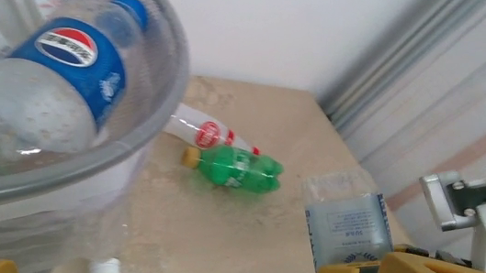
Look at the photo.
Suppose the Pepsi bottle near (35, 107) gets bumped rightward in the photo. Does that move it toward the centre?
yes

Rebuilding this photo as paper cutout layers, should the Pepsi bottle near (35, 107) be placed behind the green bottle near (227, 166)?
no

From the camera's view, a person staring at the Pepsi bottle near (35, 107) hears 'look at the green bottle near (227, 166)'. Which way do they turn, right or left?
right

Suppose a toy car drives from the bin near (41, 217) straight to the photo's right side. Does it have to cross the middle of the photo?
yes

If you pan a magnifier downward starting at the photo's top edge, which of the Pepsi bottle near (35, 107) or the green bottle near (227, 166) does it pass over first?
the Pepsi bottle

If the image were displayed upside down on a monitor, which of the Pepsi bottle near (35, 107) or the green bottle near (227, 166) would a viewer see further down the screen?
the Pepsi bottle

